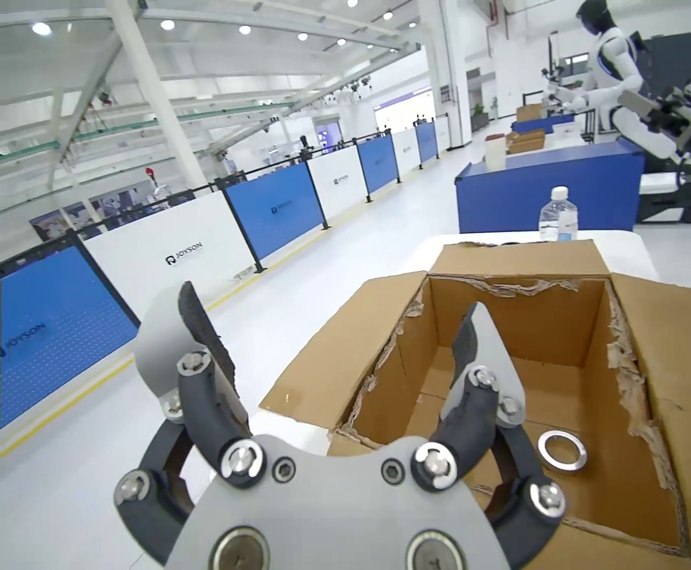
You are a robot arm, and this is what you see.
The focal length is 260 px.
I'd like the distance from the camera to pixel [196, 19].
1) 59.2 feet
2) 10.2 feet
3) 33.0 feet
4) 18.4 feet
2
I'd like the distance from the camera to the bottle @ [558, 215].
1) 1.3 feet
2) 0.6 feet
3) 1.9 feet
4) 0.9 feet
3
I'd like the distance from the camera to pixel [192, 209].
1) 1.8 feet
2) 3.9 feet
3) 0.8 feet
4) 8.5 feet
4
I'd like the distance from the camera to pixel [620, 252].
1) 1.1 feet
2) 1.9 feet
2
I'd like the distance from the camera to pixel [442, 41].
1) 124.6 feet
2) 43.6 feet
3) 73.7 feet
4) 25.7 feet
4
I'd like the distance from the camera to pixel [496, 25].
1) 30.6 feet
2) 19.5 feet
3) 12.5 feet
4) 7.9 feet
1
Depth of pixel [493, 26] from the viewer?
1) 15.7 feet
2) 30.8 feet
2
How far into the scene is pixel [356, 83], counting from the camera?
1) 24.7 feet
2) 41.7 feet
1
